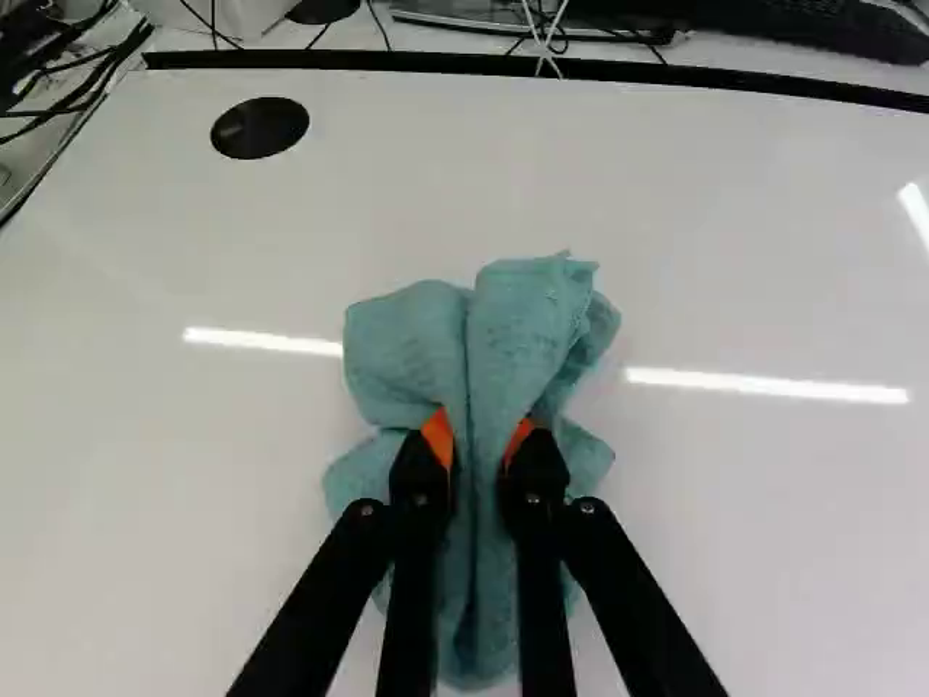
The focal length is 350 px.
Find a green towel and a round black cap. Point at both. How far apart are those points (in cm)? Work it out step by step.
Green towel: at (530, 327), depth: about 14.9 cm
Round black cap: at (259, 129), depth: about 30.9 cm
Offset across the image: about 29.4 cm
Depth offset = 30.9 - 14.9 = 16.0 cm
Distance = sqrt(offset across the image^2 + depth offset^2) = sqrt(29.4^2 + 16.0^2) = 33.5 cm
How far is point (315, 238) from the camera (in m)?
0.26
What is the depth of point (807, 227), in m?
0.27
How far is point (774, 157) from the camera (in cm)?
30.2
